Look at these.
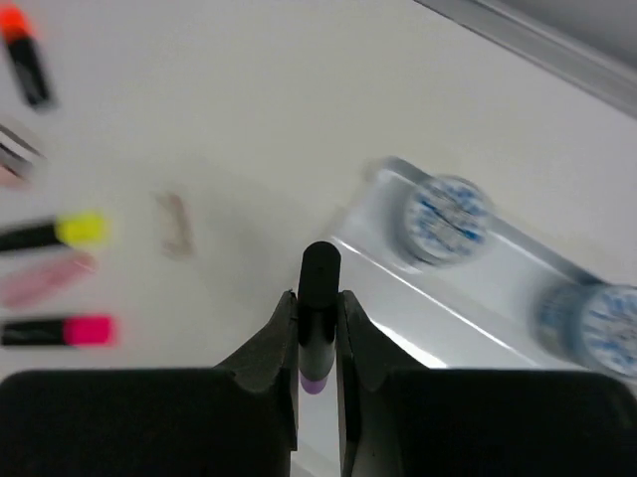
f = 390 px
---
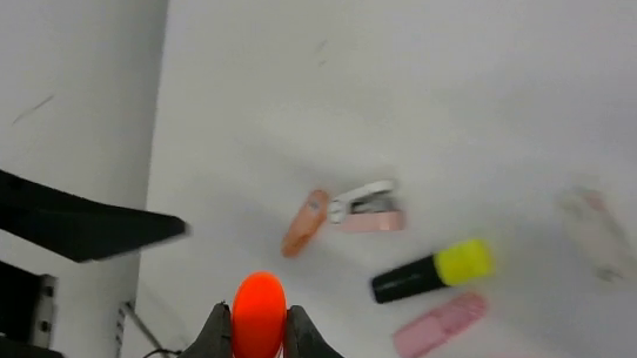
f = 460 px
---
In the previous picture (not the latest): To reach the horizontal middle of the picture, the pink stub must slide right.
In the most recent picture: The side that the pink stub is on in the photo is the right.
